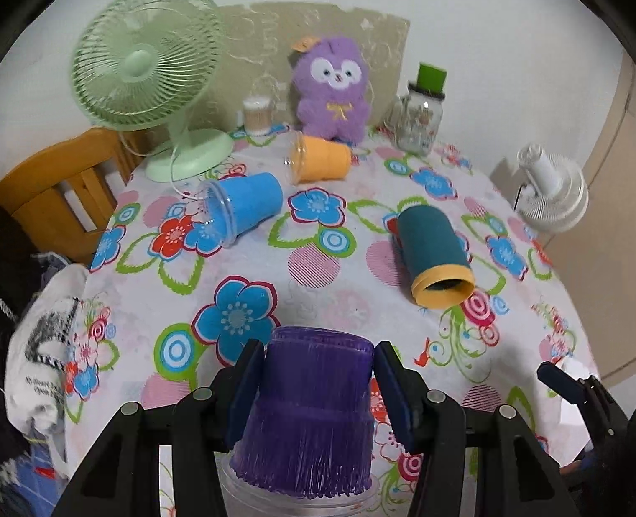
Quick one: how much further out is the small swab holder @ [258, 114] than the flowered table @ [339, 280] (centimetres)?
about 17.0 cm
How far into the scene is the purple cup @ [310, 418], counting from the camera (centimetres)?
about 8.5 cm
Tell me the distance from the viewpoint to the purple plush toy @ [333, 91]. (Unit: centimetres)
about 38.1 cm
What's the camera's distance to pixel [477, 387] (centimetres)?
about 19.2 cm
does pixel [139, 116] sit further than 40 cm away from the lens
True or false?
false
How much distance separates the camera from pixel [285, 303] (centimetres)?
about 24.1 cm
